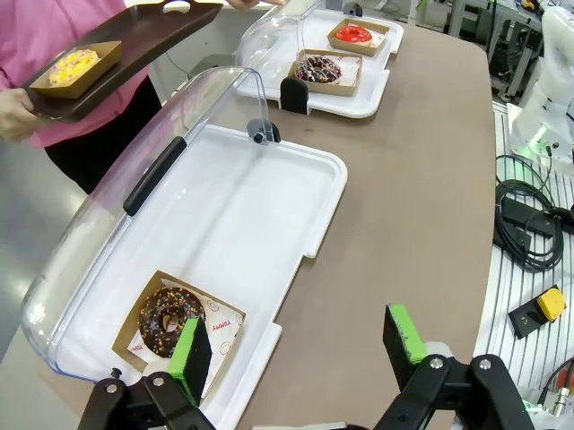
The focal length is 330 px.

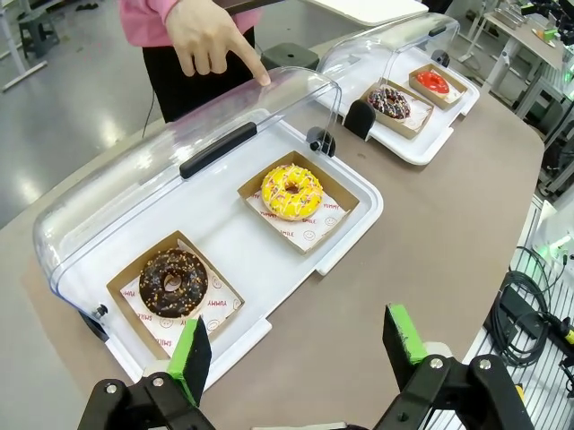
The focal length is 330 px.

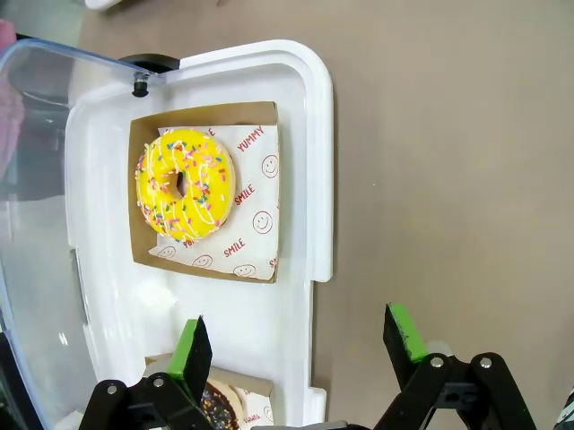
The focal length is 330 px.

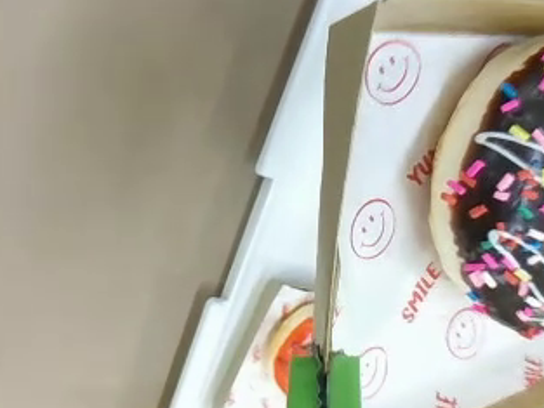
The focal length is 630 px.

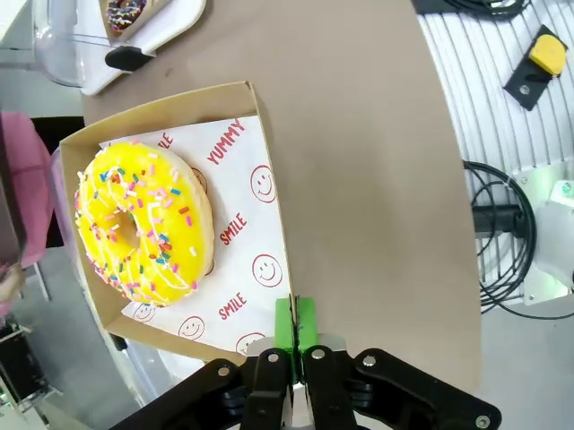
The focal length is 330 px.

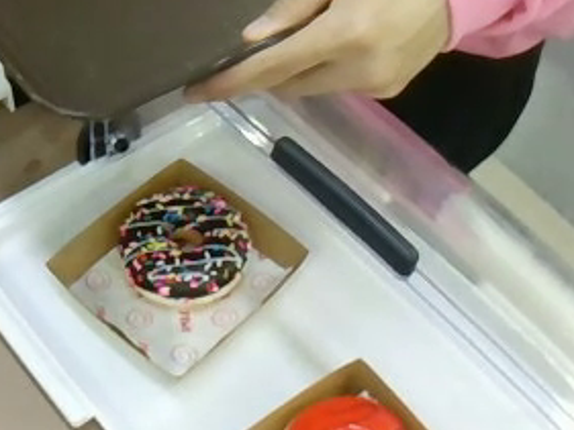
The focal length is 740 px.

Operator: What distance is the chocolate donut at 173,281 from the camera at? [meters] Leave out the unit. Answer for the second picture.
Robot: 0.405
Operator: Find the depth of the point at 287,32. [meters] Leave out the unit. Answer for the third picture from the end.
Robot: 0.441
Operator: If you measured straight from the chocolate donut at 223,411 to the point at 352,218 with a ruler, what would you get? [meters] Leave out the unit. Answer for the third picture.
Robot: 0.213
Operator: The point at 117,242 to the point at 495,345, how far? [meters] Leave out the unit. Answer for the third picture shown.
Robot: 0.381
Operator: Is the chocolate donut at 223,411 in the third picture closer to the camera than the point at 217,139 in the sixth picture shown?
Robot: Yep
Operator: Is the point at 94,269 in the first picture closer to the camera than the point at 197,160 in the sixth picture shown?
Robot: Yep
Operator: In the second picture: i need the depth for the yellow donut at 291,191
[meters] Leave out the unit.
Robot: 0.504
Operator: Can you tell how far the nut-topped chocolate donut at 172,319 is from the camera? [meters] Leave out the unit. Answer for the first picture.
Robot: 0.382
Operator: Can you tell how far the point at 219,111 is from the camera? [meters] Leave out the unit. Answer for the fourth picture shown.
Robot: 0.439
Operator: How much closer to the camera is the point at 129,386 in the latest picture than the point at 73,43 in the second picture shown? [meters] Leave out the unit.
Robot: 1.767
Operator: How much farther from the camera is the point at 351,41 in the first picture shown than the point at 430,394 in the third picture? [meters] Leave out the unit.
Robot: 0.614
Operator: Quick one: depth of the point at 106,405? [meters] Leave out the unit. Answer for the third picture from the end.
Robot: 0.473
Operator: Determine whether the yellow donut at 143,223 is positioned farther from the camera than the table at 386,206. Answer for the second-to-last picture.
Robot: Nope
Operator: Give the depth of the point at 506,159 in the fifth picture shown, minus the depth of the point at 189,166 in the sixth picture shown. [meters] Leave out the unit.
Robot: -0.136
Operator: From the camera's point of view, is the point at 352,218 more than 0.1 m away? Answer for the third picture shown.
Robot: Yep
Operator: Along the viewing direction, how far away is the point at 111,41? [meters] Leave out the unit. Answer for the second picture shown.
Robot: 2.262
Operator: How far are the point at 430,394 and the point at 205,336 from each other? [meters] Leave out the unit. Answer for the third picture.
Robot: 0.096
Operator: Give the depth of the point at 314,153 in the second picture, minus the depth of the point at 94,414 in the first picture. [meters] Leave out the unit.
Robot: 0.485
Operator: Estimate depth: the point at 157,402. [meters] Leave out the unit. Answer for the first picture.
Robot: 0.079
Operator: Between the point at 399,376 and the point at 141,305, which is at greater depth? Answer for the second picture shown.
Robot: point at 141,305
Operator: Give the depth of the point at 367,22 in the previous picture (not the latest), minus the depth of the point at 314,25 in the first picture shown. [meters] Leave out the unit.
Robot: -0.464
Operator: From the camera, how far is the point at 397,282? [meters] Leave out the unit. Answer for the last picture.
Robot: 0.565
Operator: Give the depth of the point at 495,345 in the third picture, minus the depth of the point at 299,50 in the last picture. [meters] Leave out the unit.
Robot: -0.157
